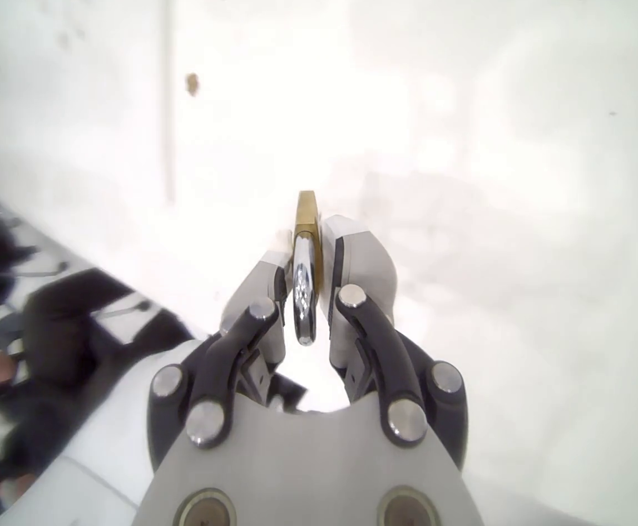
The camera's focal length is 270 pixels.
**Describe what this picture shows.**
A grey and black robot gripper has a brass-coloured padlock with a silvery shackle between its fingers, above a bright white surface.

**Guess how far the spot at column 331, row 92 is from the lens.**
about 5.6in

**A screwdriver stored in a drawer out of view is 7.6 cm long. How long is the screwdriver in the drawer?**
The screwdriver in the drawer is 7.6 cm long.

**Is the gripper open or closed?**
Mostly closed, around an object

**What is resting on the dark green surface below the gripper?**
The surface below the gripper is white, not dark green.

